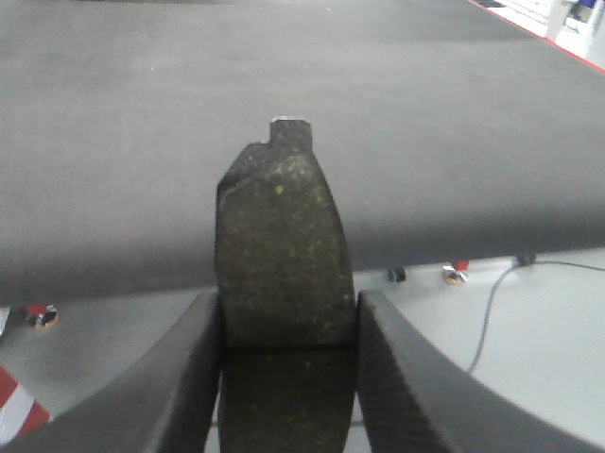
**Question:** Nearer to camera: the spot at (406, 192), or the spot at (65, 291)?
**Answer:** The spot at (65, 291).

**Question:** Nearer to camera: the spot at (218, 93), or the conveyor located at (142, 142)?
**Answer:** The conveyor located at (142, 142).

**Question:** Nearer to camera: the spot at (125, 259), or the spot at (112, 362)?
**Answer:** The spot at (125, 259).

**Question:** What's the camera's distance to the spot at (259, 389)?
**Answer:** 0.115 m.

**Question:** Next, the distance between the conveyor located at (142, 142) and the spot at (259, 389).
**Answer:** 0.547 m.

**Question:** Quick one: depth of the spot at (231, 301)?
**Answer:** 0.116 m.

